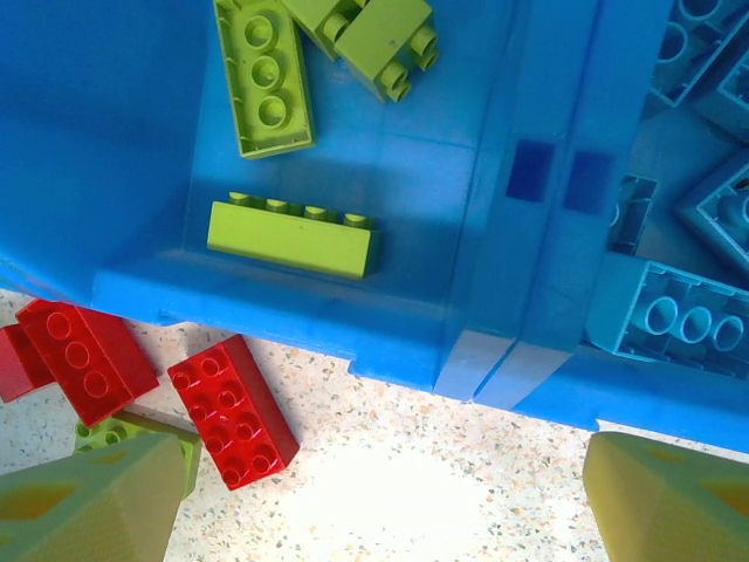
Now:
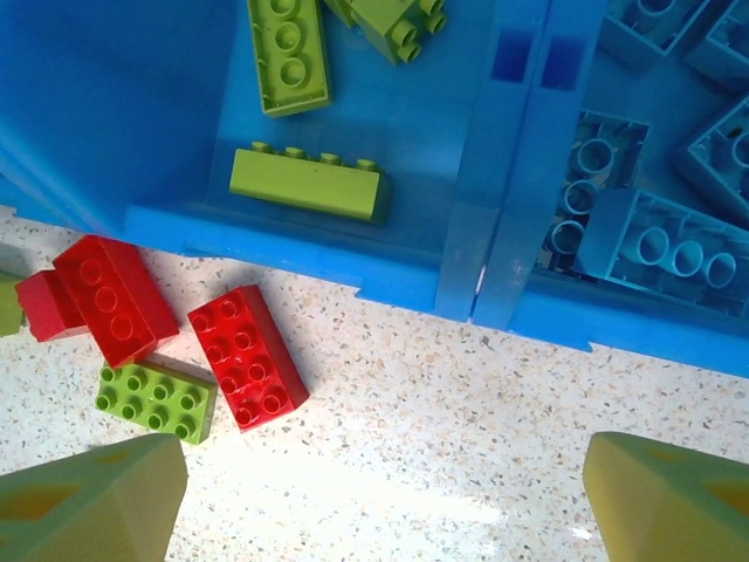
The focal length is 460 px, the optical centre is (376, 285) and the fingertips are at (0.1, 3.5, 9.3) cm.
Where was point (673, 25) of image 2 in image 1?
[681, 66]
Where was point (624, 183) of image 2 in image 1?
[630, 239]
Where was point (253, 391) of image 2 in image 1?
[240, 450]
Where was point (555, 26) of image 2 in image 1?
[580, 139]
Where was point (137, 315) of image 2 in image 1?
[112, 372]
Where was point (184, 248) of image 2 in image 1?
[159, 317]
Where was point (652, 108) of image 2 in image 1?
[658, 158]
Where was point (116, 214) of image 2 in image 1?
[84, 286]
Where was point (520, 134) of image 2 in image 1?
[539, 260]
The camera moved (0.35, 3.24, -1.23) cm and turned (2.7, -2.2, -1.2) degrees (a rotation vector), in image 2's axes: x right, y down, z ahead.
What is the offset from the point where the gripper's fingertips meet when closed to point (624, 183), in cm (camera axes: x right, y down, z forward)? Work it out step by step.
In image 1: (630, 239)
Lens distortion: small
Without the rotation = (630, 239) rotated by (-2.7, 2.2, 1.2) degrees = (653, 266)
Disparity in y = 266 - 183 = 83 px
Pixels from centre = 266 - 285 = -19 px
Depth = (focal length × move down - pixels from centre × move ahead) / disparity = (460 × 3.24 - (-19) × (-1.23)) / 83 = (1490.4 - 23.37) / 83 = 1467.03 / 83 = 17.7 cm
Right of the camera ≈ 9.7 cm
Down from the camera ≈ -4.0 cm
Offset = (right, down, depth) - fingertips = (9.7, -4.0, 17.7) - (0.1, 3.5, 9.3) = (9.6, -7.5, 8.4) cm
Between the fingers? no
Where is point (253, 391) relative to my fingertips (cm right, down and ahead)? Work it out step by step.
In image 1: (240, 450)
Lens distortion: small
Without the rotation = (240, 450) rotated by (-2.7, 2.2, 1.2) degrees = (253, 470)
Disparity in y = 470 - 391 = 79 px
Pixels from centre = 470 - 285 = 185 px
Depth = (focal length × move down - pixels from centre × move ahead) / disparity = (460 × 3.24 - 185 × (-1.23)) / 79 = (1490.4 - (-227.55)) / 79 = 1717.95 / 79 = 21.7 cm
Right of the camera = (x - centre x) × depth / focal length = (253 - 376) × 21.7 / 460 = -5.8 cm
Down from the camera = (y - centre y) × depth / focal length = (391 - 285) × 21.7 / 460 = 5.0 cm
Offset = (right, down, depth) - fingertips = (-5.8, 5.0, 21.7) - (0.1, 3.5, 9.3) = (-5.9, 1.5, 12.4) cm
Between the fingers? no
